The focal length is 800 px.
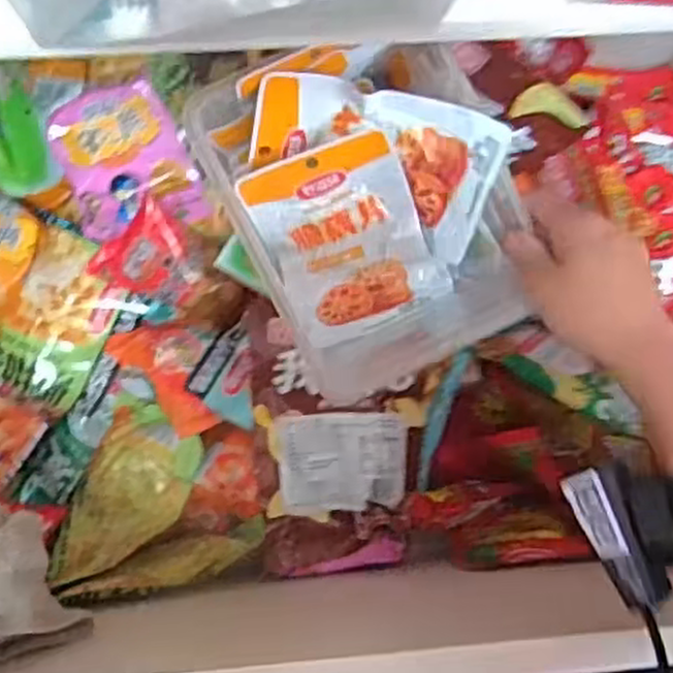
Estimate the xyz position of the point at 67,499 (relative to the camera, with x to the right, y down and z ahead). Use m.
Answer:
(-0.264, 0.159, 0.766)

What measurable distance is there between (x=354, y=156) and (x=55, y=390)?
0.444 metres

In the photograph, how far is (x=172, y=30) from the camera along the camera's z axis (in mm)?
306

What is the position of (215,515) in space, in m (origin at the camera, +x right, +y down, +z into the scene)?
(-0.118, 0.173, 0.761)

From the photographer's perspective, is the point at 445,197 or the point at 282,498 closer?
the point at 445,197

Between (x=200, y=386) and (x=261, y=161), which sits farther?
(x=200, y=386)

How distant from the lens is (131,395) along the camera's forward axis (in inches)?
30.97

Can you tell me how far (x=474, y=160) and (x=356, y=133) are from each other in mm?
72

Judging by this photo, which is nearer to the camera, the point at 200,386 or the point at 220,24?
the point at 220,24

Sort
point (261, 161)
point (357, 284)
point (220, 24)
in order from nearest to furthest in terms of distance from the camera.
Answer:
point (220, 24)
point (261, 161)
point (357, 284)

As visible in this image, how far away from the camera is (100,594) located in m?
0.633

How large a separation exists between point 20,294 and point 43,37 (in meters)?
0.519

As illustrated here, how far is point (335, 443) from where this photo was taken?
2.366 feet

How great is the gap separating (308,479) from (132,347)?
0.724 feet

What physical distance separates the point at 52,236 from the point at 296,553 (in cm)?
39.4

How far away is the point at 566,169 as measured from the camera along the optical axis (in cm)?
78.1

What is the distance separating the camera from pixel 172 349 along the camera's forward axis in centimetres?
74.1

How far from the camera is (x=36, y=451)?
781 mm

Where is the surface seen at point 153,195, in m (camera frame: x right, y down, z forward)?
(-0.173, -0.133, 0.746)

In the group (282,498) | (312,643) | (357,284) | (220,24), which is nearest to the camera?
(220,24)

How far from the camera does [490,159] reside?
1.556 feet

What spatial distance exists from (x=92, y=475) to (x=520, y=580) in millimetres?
389

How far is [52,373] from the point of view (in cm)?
77.9
